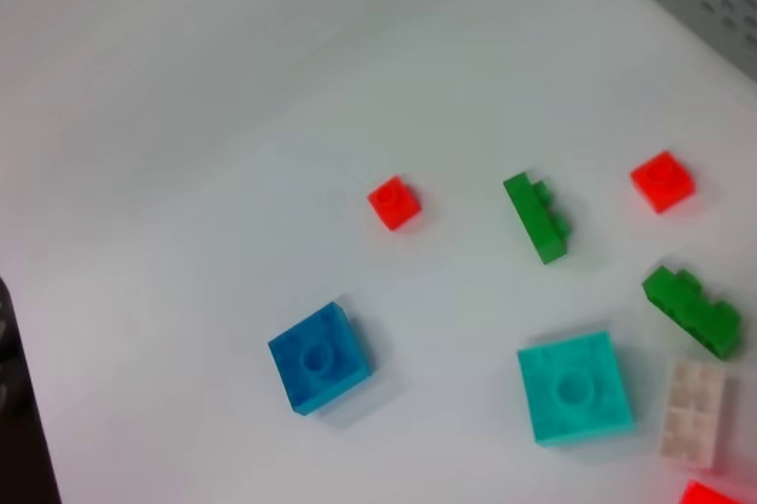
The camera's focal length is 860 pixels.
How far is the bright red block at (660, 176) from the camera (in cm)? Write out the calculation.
Actual size ≈ 1.7 cm
Edge pixels: (651, 161), (676, 202)
Size in the image = √((676 - 651)² + (202 - 161)²) = 48 px
Distance = focal length × actual size / size in the image = 860 × 1.7 / 48 = 30.5 cm
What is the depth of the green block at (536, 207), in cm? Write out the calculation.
Actual size ≈ 3.4 cm
Edge pixels: (520, 175), (561, 256)
Size in the image = √((561 - 520)² + (256 - 175)²) = 91 px
Distance = focal length × actual size / size in the image = 860 × 3.4 / 91 = 32.1 cm
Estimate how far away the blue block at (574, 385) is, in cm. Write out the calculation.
Actual size ≈ 3.2 cm
Edge pixels: (564, 341), (586, 438)
Size in the image = √((586 - 564)² + (438 - 341)²) = 99 px
Distance = focal length × actual size / size in the image = 860 × 3.2 / 99 = 27.8 cm
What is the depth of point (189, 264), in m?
0.387
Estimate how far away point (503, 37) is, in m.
0.372
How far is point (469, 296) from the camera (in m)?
0.325
